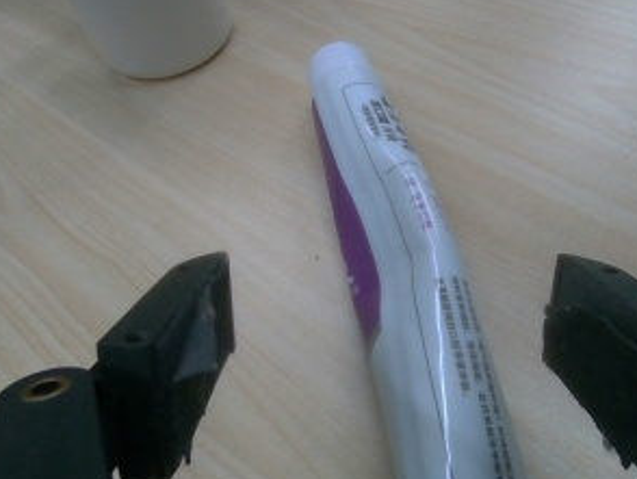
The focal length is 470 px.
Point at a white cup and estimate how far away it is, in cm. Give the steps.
Position in the image: (157, 29)
Endpoints: (87, 33), (228, 33)
Span in the image = 228 − 87 = 141 px
True span ≈ 6.6 cm
Depth = focal length × true span ÷ span in the image = 470 × 6.6 ÷ 141 = 22.0 cm
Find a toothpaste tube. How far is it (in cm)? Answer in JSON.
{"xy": [434, 376], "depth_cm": 11.1}
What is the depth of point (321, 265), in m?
0.167
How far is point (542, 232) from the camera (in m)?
0.165
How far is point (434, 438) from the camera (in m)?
0.104
